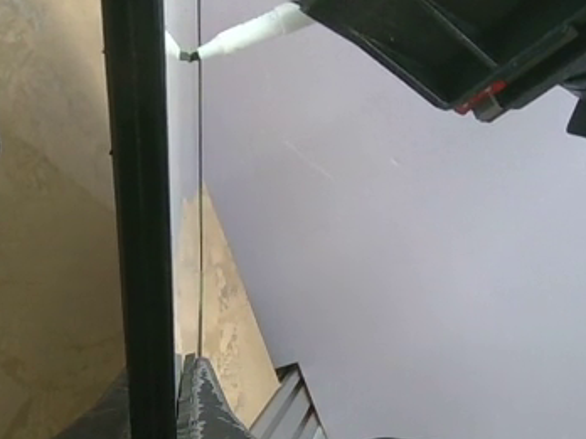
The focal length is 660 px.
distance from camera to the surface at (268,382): 24 inches
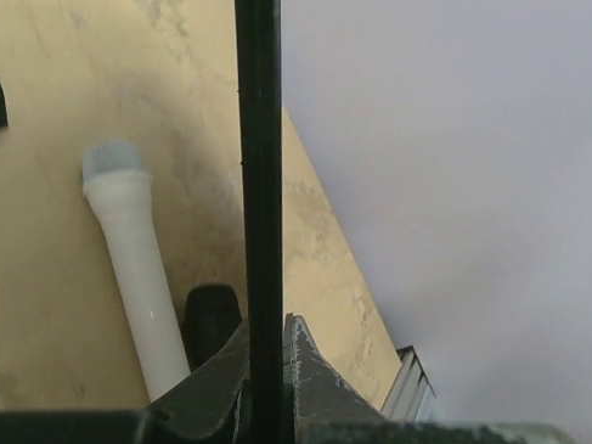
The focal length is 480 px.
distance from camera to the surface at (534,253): 26 inches
